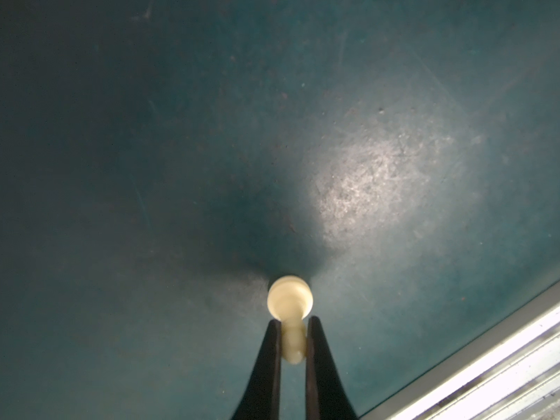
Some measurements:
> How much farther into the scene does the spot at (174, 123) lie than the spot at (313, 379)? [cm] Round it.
Estimated 2 cm.
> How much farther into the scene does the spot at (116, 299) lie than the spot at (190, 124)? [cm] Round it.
Estimated 2 cm.
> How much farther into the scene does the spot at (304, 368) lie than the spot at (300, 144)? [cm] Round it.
Estimated 4 cm.
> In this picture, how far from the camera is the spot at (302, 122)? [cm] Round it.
Its depth is about 9 cm.
